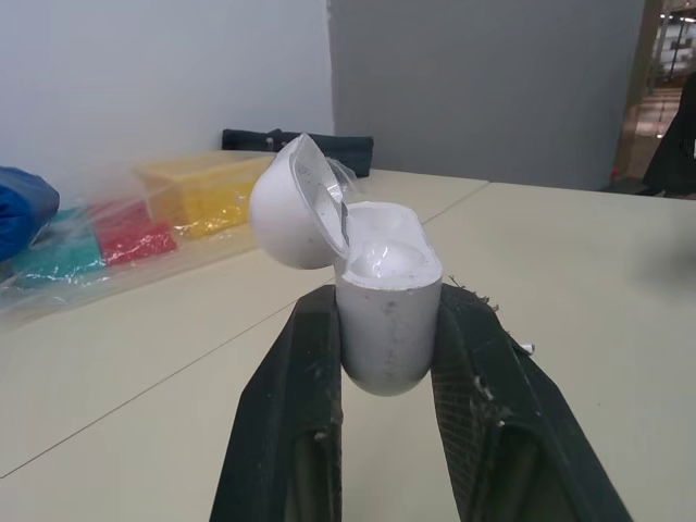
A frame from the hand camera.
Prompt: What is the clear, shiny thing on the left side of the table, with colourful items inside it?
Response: A clear plastic bag

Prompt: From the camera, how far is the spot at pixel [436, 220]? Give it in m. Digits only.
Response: 0.527

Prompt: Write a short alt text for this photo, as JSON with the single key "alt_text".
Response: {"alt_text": "A black gripper holds a small, open white case above a pale tabletop, with colourful items in clear plastic behind it."}

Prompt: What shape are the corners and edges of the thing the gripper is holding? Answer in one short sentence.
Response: They are smooth and rounded.

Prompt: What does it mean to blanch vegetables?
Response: Boil them briefly, then cool them quickly

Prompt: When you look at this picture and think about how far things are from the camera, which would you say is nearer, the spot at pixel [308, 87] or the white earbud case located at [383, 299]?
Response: white earbud case located at [383, 299]

